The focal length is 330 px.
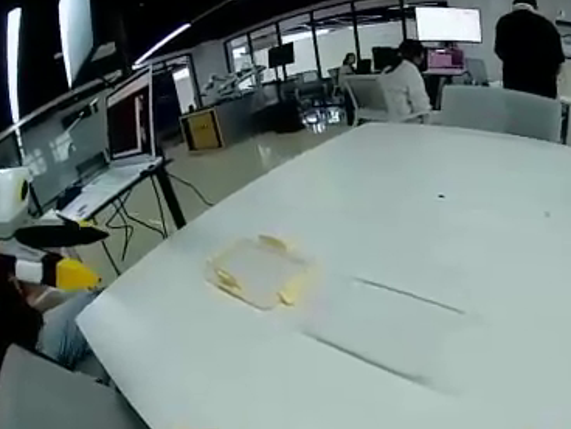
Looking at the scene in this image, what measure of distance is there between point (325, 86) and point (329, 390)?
545.9cm

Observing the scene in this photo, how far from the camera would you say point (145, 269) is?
617mm

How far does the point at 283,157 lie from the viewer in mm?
3747

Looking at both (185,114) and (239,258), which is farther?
(185,114)

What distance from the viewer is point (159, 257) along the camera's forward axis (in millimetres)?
644

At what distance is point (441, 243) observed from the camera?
1.454 feet

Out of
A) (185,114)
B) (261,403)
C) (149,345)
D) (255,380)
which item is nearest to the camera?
(261,403)

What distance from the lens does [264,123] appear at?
532.6 cm

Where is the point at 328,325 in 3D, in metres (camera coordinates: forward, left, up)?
(0.360, -0.047, -0.128)

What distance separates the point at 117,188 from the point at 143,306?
0.341 m

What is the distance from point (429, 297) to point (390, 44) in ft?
18.971

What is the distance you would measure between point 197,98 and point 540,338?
21.979 ft

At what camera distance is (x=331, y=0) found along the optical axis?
5122 millimetres

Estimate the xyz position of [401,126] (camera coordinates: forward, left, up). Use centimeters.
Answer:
(112.8, -40.5, 33.7)

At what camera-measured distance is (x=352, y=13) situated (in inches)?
198.03

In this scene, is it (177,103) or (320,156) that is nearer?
(320,156)

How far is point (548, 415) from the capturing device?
0.174m

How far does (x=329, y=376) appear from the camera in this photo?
0.296 m

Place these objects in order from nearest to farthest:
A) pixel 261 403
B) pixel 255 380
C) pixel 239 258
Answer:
pixel 261 403, pixel 255 380, pixel 239 258

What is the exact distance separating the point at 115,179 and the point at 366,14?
18.765 feet

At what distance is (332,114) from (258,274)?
4.944m

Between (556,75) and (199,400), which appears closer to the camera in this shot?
(199,400)

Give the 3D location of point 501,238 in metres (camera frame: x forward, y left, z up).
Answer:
(0.417, -0.324, -0.026)
